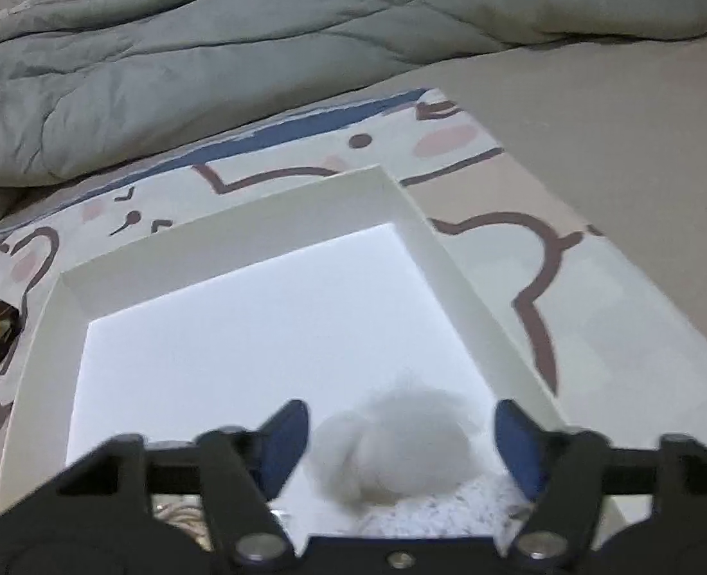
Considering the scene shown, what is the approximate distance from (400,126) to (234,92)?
0.916 feet

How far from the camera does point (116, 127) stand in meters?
0.607

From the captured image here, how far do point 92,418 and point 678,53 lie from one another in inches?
36.81

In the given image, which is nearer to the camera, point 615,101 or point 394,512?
point 394,512

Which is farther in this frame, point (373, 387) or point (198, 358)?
point (198, 358)

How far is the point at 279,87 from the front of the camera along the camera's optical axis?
2.052 ft

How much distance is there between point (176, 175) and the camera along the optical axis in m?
0.484

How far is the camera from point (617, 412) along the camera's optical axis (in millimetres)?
200

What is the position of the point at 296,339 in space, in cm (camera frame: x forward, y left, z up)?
(29.8, 3.6, -3.2)

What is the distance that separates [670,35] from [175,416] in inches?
37.73

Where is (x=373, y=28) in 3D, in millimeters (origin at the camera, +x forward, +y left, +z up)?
(631, -21, 379)

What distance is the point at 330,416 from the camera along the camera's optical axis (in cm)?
24.9

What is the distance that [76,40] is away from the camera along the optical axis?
693 millimetres

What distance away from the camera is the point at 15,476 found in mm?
202

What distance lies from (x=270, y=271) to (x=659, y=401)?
27.3 cm

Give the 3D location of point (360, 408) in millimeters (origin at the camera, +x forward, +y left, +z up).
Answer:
(249, -3, -64)

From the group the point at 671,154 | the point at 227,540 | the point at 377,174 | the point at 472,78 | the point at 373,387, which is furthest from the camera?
the point at 472,78

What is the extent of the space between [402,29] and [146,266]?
51.7cm

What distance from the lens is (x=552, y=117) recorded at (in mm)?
487

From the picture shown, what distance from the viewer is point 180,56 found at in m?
0.624

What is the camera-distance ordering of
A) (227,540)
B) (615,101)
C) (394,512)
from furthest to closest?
(615,101) → (394,512) → (227,540)

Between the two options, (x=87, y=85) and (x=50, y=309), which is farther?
(x=87, y=85)

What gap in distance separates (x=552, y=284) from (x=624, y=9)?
2.282 ft
